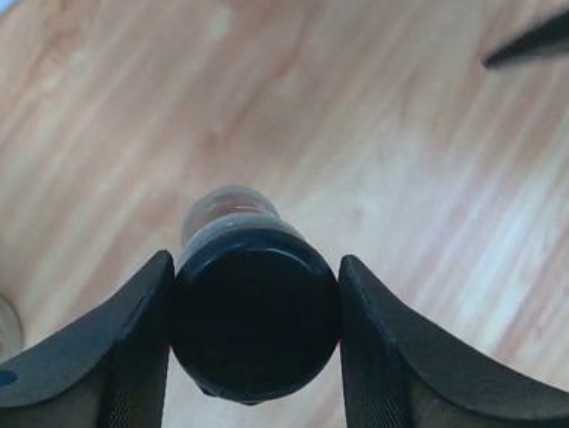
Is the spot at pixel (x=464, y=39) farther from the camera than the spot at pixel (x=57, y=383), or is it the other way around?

the spot at pixel (x=464, y=39)

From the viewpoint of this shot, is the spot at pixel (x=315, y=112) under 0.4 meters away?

yes

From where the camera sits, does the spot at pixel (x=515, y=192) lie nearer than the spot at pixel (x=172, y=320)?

no

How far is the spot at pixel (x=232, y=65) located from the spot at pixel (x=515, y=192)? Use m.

0.170 meters

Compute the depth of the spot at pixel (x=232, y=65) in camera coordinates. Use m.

0.323 meters

